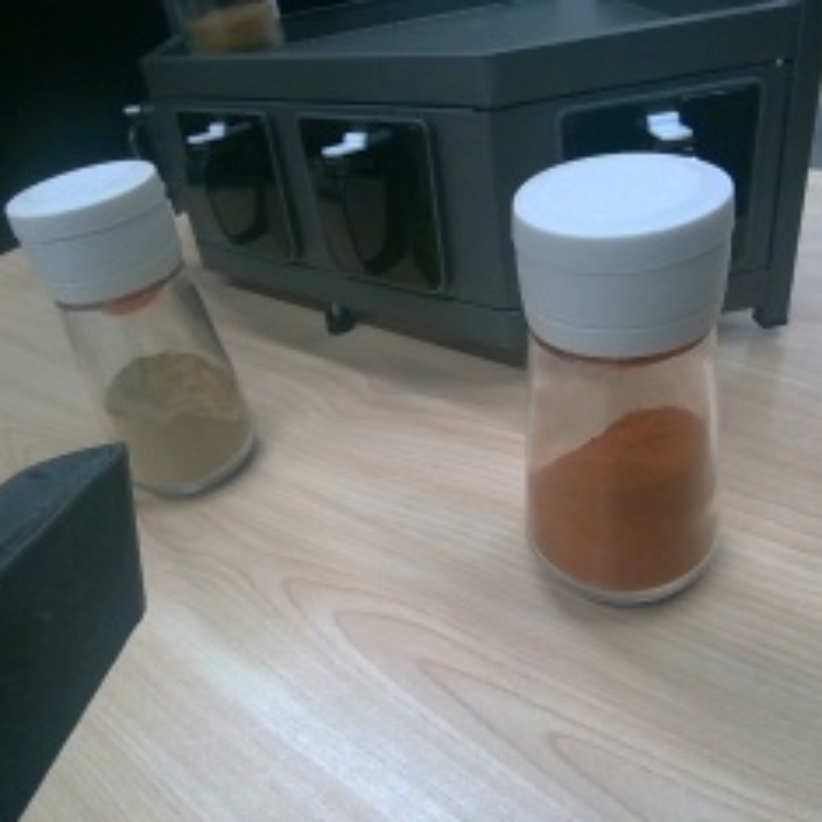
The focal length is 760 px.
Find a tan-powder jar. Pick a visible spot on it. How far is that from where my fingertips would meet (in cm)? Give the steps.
Where the fingertips would meet: at (481, 466), depth ≈ 11.2 cm
Tan-powder jar: at (134, 323), depth ≈ 30.8 cm
Forward = object depth - fingertip depth = 30.8 - 11.2 = 19.6 cm
Right of the fingertips ≈ -12.5 cm
Down from the fingertips ≈ -4.6 cm
Distance = √(forward² + right² + down²) = √(19.6² + (-12.5)² + (-4.6)²) = 23.7 cm
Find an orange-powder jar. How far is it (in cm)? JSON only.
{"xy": [624, 376], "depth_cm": 21.4}
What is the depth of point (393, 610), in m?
0.281
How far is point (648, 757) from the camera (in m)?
0.221
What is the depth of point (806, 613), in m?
0.253
